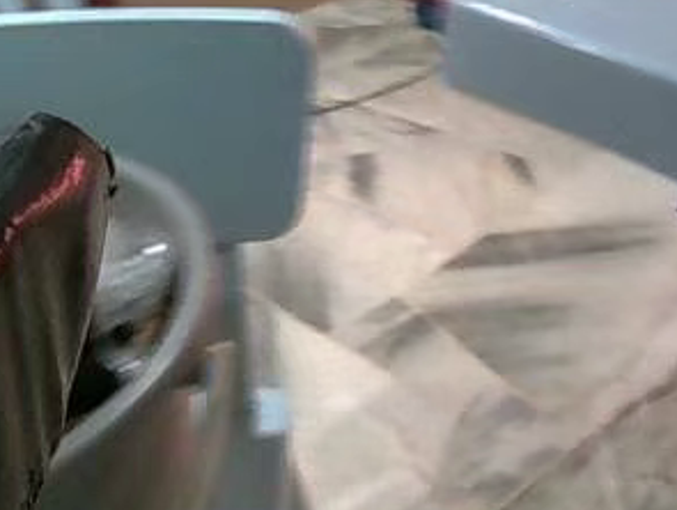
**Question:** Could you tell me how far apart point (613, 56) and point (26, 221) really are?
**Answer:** 32.8 cm

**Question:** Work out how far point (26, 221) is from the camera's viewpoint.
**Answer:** 7.6 cm

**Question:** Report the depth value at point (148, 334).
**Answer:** 52.7 cm

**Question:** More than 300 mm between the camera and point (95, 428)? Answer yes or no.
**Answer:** yes

